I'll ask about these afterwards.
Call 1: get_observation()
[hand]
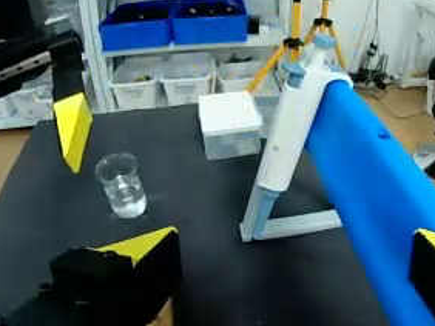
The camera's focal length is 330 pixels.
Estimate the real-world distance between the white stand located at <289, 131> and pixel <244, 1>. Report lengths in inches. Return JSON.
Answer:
{"answer_in": 84.9}
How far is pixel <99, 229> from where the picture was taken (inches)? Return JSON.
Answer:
{"answer_in": 19.1}
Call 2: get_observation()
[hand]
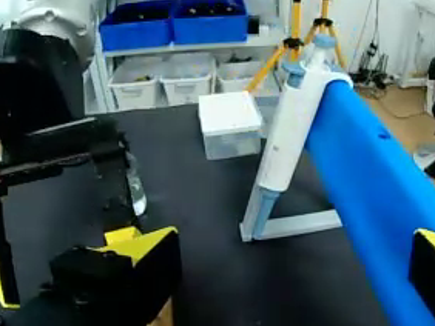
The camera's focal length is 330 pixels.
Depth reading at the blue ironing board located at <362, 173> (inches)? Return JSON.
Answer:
{"answer_in": 7.4}
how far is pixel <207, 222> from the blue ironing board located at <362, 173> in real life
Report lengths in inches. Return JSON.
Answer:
{"answer_in": 12.8}
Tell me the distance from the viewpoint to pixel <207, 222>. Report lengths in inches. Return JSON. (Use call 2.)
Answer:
{"answer_in": 19.1}
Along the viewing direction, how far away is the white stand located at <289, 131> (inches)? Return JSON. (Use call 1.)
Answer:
{"answer_in": 10.2}
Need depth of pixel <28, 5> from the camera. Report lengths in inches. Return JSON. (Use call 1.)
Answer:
{"answer_in": 7.5}
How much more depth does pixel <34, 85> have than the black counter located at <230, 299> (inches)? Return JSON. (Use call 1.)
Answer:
{"answer_in": 61.4}
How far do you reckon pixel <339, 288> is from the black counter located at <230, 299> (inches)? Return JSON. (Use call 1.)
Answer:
{"answer_in": 5.4}
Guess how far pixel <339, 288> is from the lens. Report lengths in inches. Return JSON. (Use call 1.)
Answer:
{"answer_in": 14.6}
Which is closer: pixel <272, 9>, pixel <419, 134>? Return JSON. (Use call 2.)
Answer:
{"answer": "pixel <419, 134>"}
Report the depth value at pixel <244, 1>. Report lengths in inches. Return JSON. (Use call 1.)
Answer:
{"answer_in": 82.7}
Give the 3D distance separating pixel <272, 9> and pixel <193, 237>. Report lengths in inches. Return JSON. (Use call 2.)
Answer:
{"answer_in": 82.9}
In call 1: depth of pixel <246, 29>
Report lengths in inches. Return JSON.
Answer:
{"answer_in": 65.6}
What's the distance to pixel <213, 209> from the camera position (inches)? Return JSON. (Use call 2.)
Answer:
{"answer_in": 19.8}
